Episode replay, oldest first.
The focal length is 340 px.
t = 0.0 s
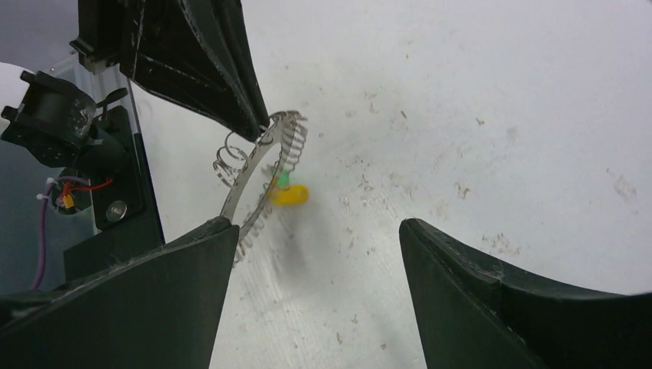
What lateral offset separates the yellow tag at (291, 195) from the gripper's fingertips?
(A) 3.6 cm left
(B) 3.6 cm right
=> (A) 3.6 cm left
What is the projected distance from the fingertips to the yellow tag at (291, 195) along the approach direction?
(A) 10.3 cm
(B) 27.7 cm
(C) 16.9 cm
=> (C) 16.9 cm
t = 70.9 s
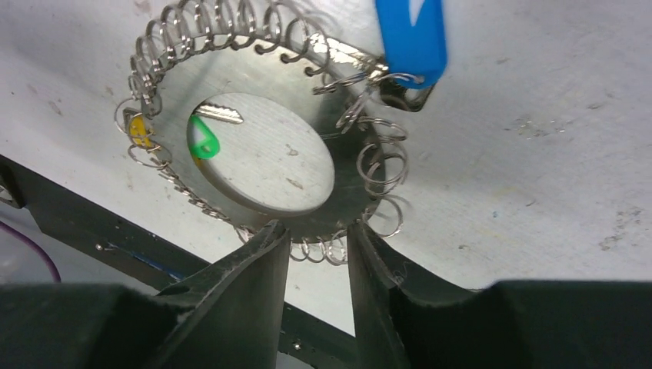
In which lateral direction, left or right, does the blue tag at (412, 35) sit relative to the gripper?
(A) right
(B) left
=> (A) right
